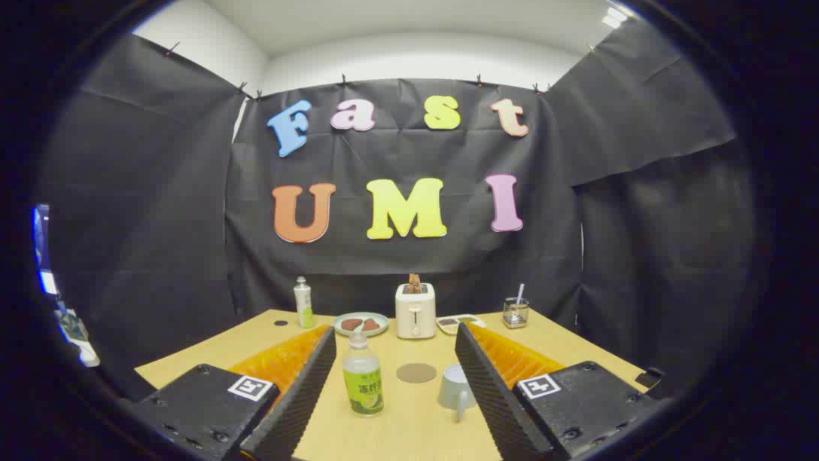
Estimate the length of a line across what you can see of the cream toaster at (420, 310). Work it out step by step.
Actual span ≈ 12.1 cm
Edge pixels: (395, 311), (435, 310)
Apparent span = √((435 − 395)² + (311 − 310)²) = 40 px
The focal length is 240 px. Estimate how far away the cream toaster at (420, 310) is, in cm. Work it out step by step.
Depth = focal length × actual span / apparent span = 240 × 12.1 / 40 = 72.6 cm
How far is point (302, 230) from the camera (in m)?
1.04
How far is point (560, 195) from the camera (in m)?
1.00
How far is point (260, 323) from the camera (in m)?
0.75
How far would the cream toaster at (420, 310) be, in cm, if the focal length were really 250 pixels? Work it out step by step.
Depth = focal length × actual span / apparent span = 250 × 12.1 / 40 = 75.6 cm
